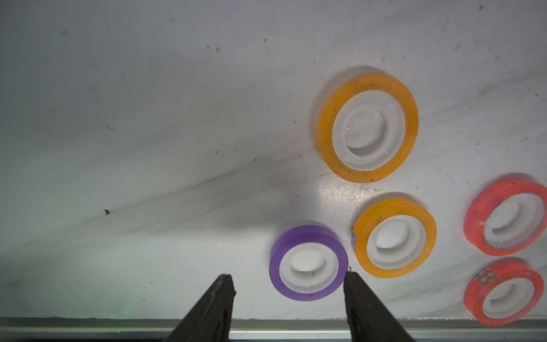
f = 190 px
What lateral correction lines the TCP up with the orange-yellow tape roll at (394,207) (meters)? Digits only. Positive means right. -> +0.071
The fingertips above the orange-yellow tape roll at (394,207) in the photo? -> no
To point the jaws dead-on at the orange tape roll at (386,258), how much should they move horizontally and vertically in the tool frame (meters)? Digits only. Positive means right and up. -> [+0.076, -0.027]
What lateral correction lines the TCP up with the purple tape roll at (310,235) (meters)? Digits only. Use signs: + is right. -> +0.019
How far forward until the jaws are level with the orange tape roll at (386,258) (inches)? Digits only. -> 1.4
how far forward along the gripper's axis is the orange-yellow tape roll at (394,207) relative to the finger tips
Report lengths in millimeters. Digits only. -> 36
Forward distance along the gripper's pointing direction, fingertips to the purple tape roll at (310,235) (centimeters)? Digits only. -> 3.0
